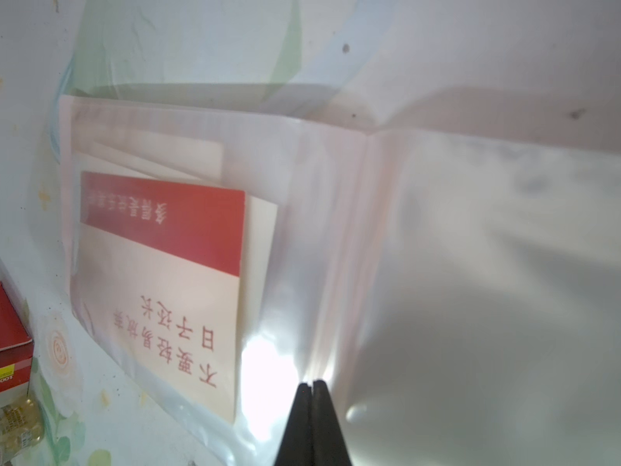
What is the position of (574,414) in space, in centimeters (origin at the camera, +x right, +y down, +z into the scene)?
(7.4, 4.7, 7.1)

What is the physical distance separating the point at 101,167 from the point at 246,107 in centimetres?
10.8

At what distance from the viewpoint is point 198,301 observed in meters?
0.118

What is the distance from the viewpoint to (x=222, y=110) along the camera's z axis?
12.5 cm

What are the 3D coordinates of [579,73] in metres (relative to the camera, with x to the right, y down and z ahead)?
(0.072, -0.040, 0.072)

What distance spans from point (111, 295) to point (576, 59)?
0.223 metres

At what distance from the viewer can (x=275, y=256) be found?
10.4 centimetres

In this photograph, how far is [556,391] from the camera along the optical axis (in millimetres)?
73

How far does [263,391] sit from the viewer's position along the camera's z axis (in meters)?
0.116

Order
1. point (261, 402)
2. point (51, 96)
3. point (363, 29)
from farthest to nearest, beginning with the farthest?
point (51, 96)
point (261, 402)
point (363, 29)

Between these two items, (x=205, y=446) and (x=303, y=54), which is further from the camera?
(x=205, y=446)

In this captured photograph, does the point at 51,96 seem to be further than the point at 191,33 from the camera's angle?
Yes

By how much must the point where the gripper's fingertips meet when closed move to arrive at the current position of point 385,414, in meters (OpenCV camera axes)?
(0.028, 0.009, 0.002)

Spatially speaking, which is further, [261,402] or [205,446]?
[205,446]

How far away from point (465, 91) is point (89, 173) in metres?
0.209

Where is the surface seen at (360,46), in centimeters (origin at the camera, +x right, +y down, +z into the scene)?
(1.8, -6.3, 9.7)

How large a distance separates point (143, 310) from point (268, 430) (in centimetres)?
8.6

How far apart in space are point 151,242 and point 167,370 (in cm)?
6.4

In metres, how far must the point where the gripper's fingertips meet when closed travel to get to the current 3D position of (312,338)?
0.018

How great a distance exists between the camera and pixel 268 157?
10.6 centimetres

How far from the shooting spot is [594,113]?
71 millimetres

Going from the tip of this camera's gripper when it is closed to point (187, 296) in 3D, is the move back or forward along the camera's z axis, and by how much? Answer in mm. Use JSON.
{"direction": "forward", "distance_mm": 28}

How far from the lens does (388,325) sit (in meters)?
0.091

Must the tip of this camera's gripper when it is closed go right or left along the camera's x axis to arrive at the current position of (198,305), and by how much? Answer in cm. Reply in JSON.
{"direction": "left", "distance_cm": 5.2}

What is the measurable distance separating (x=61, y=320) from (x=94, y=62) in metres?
0.207

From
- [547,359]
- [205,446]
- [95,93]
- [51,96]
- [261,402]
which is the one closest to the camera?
[547,359]

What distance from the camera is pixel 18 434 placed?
267mm
